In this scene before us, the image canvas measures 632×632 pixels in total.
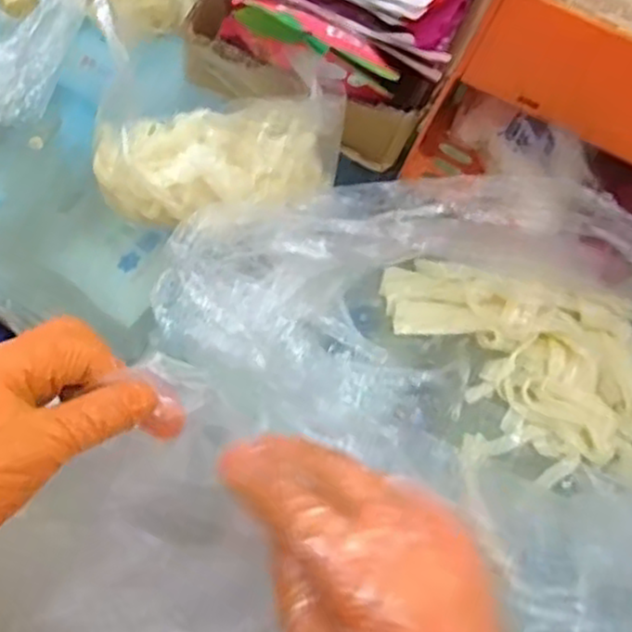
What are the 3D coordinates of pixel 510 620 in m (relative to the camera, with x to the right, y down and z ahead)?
(0.111, 0.179, 0.508)

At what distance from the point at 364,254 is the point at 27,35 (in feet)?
1.126

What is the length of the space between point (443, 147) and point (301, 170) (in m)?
0.155

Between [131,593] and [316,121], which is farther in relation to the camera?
[316,121]

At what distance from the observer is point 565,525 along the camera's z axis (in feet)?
1.780

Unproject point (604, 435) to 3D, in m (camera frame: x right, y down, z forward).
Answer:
(0.198, 0.079, 0.587)

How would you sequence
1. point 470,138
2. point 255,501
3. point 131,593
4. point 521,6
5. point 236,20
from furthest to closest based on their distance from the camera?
point 470,138
point 236,20
point 521,6
point 131,593
point 255,501

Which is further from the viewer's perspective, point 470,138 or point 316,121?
point 470,138

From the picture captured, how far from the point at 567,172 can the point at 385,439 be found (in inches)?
11.28

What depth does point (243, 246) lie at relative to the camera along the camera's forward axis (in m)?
0.523

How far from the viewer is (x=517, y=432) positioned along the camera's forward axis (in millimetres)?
594

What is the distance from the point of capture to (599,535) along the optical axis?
53.0 cm

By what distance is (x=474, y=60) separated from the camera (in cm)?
52.1

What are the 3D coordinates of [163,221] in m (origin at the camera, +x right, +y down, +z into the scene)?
(-0.121, -0.075, 0.572)

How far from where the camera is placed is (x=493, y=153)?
25.74 inches

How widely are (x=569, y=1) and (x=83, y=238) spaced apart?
485 millimetres

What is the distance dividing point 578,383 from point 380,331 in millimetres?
143

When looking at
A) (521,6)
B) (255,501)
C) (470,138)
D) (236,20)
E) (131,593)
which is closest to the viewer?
(255,501)

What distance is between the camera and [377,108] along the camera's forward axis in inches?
23.70

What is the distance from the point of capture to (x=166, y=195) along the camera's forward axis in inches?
22.36

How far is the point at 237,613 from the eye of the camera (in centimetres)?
41.4

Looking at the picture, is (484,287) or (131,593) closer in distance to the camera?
(131,593)

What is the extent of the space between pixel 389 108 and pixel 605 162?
185 mm
